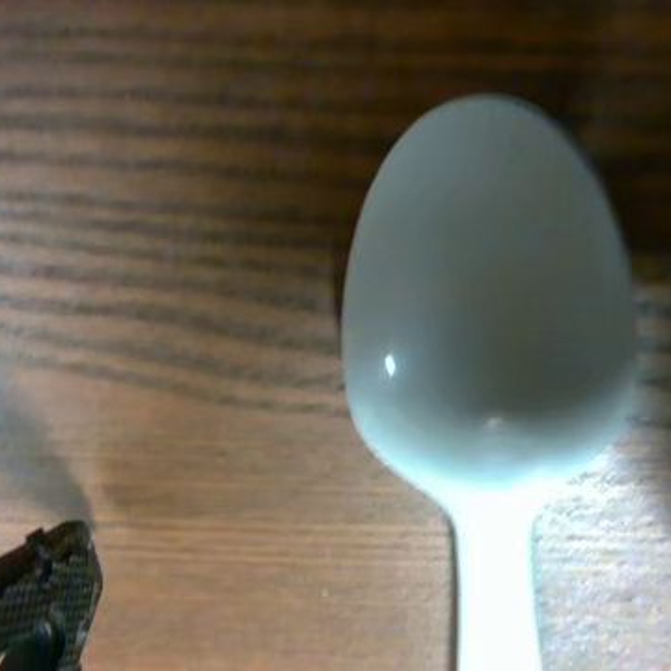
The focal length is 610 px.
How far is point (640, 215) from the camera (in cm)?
6.5
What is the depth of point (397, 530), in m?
0.096
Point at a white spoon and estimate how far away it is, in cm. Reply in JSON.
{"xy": [491, 356], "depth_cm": 6.5}
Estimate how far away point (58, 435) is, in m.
0.088
